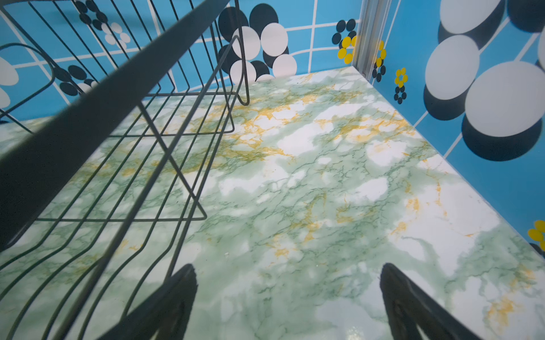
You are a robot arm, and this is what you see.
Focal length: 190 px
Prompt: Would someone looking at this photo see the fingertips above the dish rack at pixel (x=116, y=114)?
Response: no

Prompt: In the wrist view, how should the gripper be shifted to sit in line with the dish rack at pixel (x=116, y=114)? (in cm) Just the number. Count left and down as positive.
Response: 6.4, -7.2

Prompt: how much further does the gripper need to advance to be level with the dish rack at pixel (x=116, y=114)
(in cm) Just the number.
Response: 1.0

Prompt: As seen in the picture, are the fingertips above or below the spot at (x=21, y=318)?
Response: above

